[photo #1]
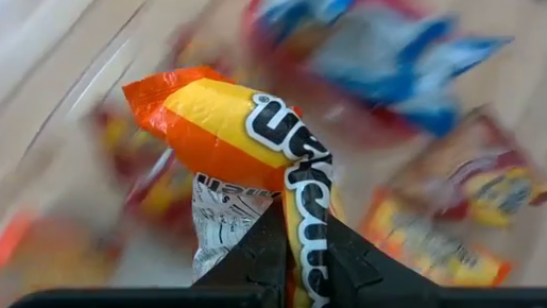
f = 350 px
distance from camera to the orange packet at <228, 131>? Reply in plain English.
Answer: The z-distance from the camera to the orange packet at <228, 131> is 0.097 m.
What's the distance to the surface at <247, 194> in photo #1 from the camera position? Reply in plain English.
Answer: The depth of the surface at <247, 194> in photo #1 is 0.114 m.
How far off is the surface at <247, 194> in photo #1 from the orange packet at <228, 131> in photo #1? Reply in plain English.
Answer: The estimated distance from the surface at <247, 194> in photo #1 to the orange packet at <228, 131> in photo #1 is 0.026 m.
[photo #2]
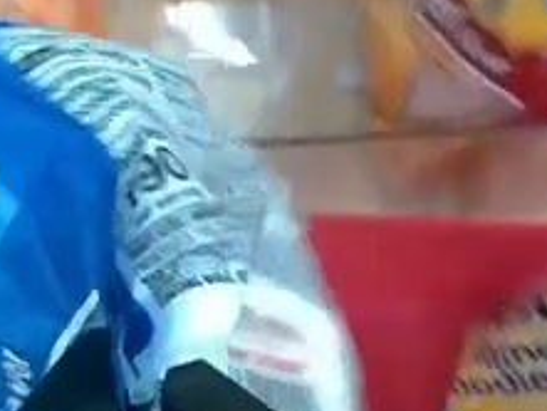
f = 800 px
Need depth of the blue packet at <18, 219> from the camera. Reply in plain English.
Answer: The distance between the lens and the blue packet at <18, 219> is 0.111 m.
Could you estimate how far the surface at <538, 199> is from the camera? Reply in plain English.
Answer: From the look of it, the surface at <538, 199> is 0.312 m from the camera.
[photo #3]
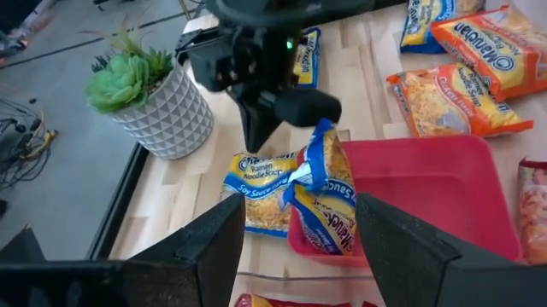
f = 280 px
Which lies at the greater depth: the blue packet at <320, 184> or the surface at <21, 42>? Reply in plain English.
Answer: Given the blue packet at <320, 184> and the surface at <21, 42>, the farther one from the lens is the surface at <21, 42>.
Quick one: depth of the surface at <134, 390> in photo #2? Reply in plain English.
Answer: The z-distance from the camera to the surface at <134, 390> in photo #2 is 0.089 m.
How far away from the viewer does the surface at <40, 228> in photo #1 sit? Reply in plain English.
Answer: The surface at <40, 228> in photo #1 is at a depth of 0.301 m.
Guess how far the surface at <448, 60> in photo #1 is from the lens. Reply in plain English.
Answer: In camera coordinates, the surface at <448, 60> in photo #1 has a depth of 0.285 m.
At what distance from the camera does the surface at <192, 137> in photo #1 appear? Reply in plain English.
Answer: The surface at <192, 137> in photo #1 sits 0.103 m from the camera.
